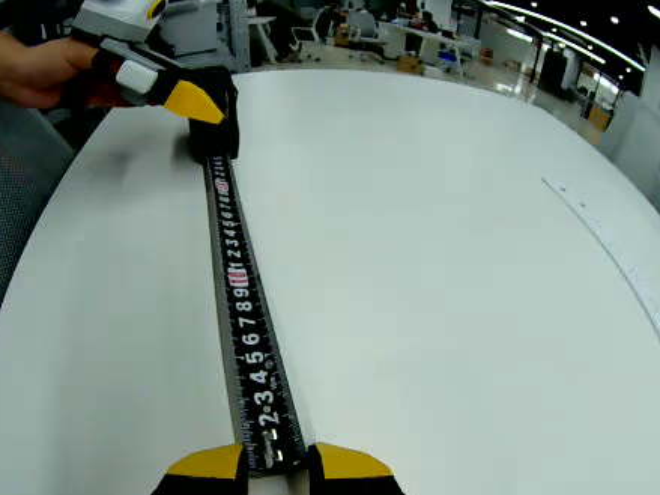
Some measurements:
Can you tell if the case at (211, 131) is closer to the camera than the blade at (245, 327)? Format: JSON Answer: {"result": false}
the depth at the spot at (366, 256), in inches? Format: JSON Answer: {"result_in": 8.0}
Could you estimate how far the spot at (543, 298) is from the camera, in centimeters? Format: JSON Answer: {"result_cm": 19.0}
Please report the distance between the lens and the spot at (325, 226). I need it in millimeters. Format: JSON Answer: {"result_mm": 223}
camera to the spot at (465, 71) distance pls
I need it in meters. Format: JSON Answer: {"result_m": 4.012}
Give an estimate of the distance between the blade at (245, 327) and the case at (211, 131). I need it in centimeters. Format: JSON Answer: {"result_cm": 20.1}
